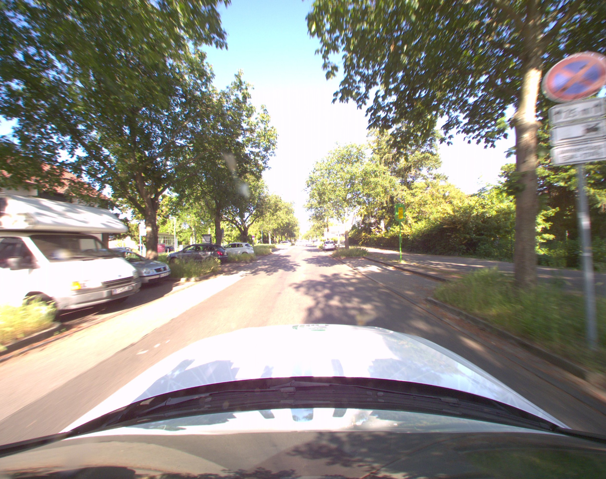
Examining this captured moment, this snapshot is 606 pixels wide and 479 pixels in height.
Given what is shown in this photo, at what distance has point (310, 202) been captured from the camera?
122ft

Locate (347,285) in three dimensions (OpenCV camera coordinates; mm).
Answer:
(1366, 1595, 7708)

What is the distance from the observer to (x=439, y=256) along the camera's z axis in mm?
14260

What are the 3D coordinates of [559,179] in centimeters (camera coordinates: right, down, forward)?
(1463, -334, 1314)

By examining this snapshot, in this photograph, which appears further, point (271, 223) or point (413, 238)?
point (271, 223)

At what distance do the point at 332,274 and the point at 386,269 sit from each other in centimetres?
301

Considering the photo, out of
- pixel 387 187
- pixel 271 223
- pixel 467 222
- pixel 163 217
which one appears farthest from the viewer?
pixel 271 223

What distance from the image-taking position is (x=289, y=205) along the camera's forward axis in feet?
193

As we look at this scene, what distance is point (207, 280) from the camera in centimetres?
1010

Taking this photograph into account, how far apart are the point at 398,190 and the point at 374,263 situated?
40.9 feet

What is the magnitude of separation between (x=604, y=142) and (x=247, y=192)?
18.6 metres

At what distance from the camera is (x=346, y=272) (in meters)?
10.8

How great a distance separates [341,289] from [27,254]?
25.8 feet

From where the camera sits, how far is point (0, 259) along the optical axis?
15.9 feet

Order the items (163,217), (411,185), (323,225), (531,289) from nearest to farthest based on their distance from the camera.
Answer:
(531,289) < (163,217) < (411,185) < (323,225)

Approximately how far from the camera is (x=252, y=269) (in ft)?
42.4

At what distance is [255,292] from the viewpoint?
22.8 ft

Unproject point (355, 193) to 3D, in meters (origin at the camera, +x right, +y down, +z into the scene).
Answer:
(5.19, -4.78, 24.44)

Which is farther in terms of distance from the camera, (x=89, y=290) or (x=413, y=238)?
(x=413, y=238)

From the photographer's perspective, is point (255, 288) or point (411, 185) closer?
point (255, 288)

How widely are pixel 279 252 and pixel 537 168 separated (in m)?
25.4

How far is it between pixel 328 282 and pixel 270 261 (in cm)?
996

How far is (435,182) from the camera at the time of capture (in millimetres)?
18655
